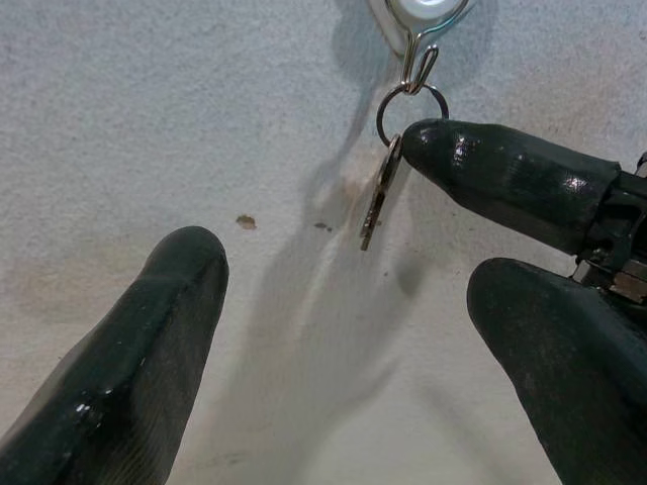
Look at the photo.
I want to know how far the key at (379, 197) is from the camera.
7.0 inches
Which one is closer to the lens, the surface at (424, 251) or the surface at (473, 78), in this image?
The surface at (473, 78)
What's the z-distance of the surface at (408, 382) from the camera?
10.7 inches
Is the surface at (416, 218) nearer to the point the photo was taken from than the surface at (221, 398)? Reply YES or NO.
YES
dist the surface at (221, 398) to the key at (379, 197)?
6.0 inches
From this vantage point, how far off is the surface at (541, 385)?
3.0 inches
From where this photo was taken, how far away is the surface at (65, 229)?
6.1 inches
